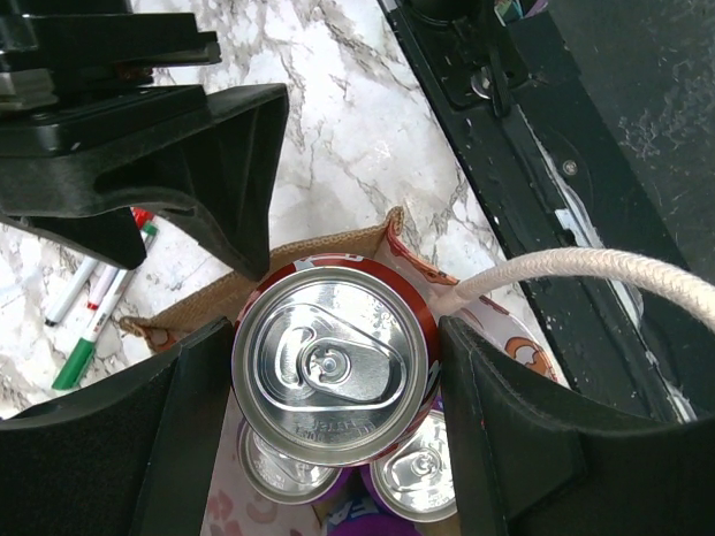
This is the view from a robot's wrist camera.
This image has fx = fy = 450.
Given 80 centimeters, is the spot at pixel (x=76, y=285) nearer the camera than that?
yes
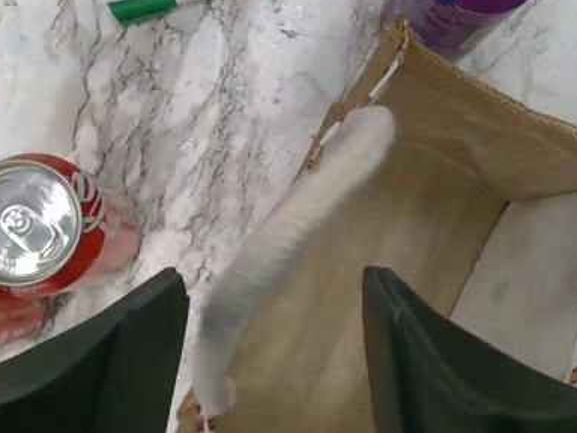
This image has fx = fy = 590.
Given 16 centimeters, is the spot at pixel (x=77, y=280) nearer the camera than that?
no
